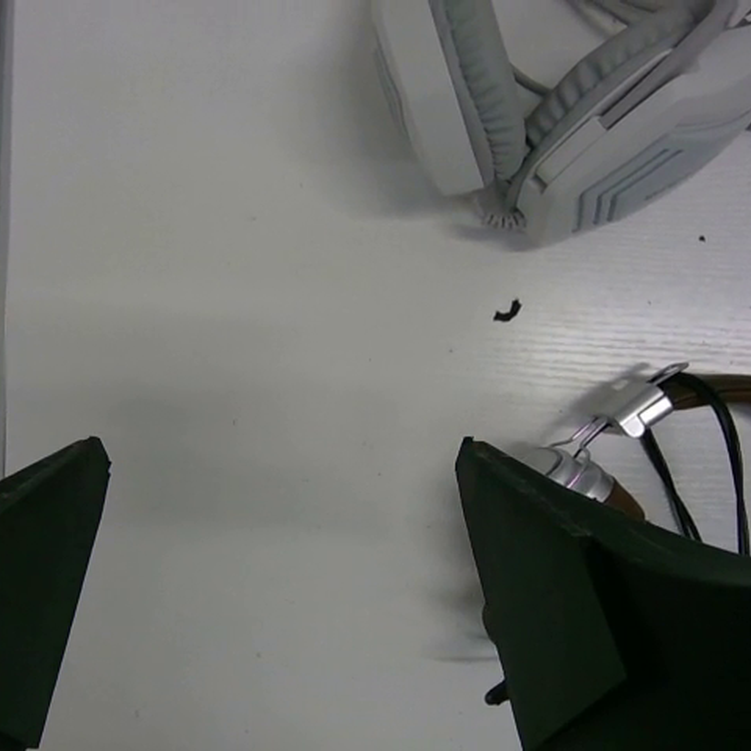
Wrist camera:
Measured along the approach axis, the fingertips are short of the white headset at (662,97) by 0.152 m.
